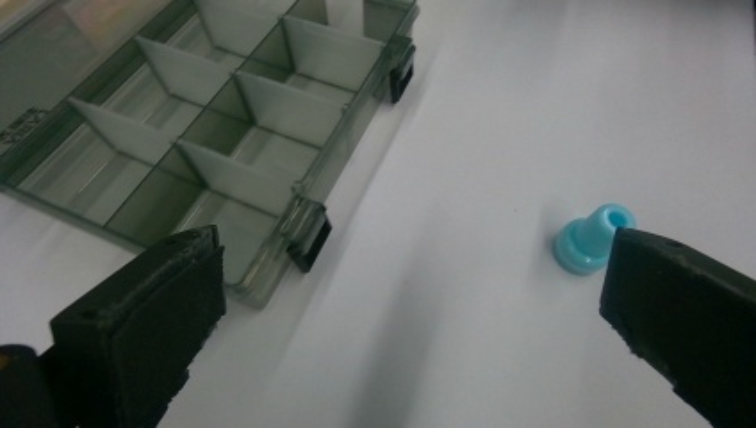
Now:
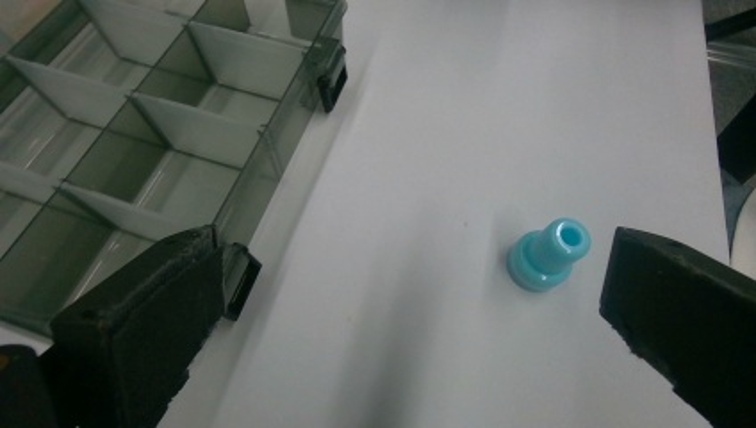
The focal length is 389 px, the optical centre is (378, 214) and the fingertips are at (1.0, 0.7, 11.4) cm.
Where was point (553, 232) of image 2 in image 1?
[600, 216]
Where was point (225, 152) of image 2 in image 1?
[305, 129]
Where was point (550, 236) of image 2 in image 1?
[596, 220]
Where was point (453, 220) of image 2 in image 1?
[504, 206]
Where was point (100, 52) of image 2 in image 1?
[198, 41]
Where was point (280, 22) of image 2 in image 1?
[354, 23]
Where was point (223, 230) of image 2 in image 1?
[308, 189]
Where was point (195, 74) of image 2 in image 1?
[279, 62]
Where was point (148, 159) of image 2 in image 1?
[237, 132]
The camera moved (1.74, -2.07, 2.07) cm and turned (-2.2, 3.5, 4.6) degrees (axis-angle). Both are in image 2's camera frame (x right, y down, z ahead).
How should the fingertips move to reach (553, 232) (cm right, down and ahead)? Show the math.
In image 1: (600, 216)
Lens distortion: small
With the camera's turn undone = (600, 216) rotated by (2.2, -3.5, -4.6) degrees = (569, 185)
Shift in y = 185 - 232 = -47 px
Pixels from centre = 185 - 214 = -29 px
Depth = (focal length * move down - pixels from centre * move ahead) / shift = (389 * (-2.07) - (-29) * 2.07) / (-47) = (-805.23 - (-60.03)) / (-47) = -745.2 / (-47) = 15.9 cm
Right of the camera = (x - centre x) * depth / focal length = (553 - 378) * 15.9 / 389 = 7.2 cm
Down from the camera = (y - centre y) * depth / focal length = (232 - 214) * 15.9 / 389 = 0.7 cm
Offset = (right, down, depth) - fingertips = (7.2, 0.7, 15.9) - (1.0, 0.7, 11.4) = (6.2, 0.0, 4.5) cm
Between the fingers? no
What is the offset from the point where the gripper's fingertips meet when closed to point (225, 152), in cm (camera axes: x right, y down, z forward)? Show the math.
In image 1: (305, 129)
Lens distortion: small
With the camera's turn undone = (305, 129) rotated by (2.2, -3.5, -4.6) degrees = (272, 119)
Shift in x = 272 - 225 = 47 px
Pixels from centre = 272 - 378 = -106 px
Depth = (focal length * move right - pixels from centre * move ahead) / shift = (389 * 1.74 - (-106) * 2.07) / 47 = (676.86 - (-219.42)) / 47 = 896.28 / 47 = 19.1 cm
Right of the camera = (x - centre x) * depth / focal length = (225 - 378) * 19.1 / 389 = -7.5 cm
Down from the camera = (y - centre y) * depth / focal length = (152 - 214) * 19.1 / 389 = -3.0 cm
Offset = (right, down, depth) - fingertips = (-7.5, -3.0, 19.1) - (1.0, 0.7, 11.4) = (-8.5, -3.7, 7.7) cm
Between the fingers? no
